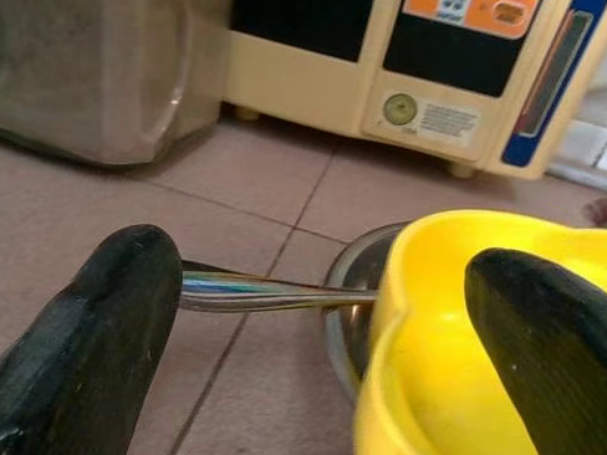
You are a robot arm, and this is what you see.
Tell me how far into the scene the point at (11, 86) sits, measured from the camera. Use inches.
9.0
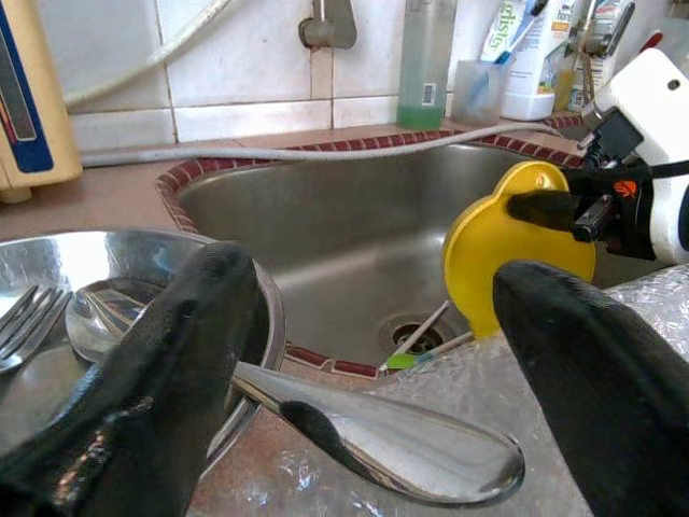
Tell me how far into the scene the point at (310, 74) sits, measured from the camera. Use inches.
20.0
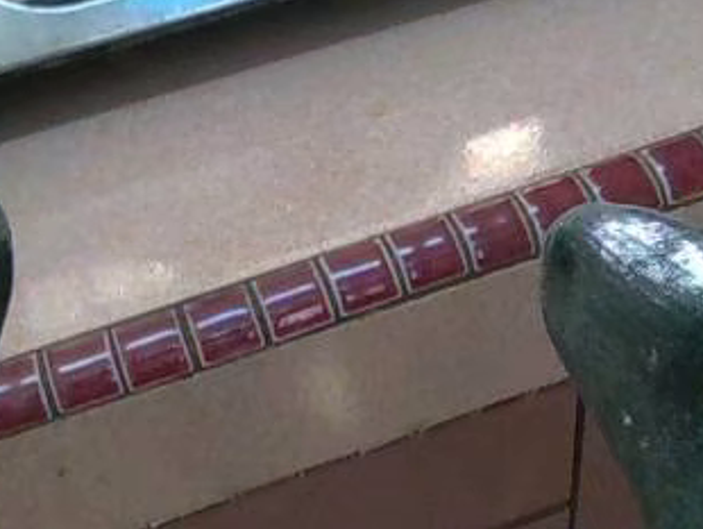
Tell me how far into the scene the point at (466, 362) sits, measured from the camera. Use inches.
11.1
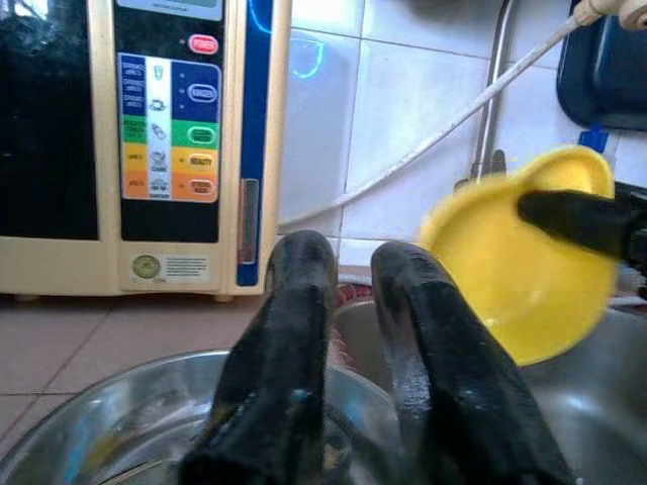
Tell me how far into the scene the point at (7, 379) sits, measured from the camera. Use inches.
9.2
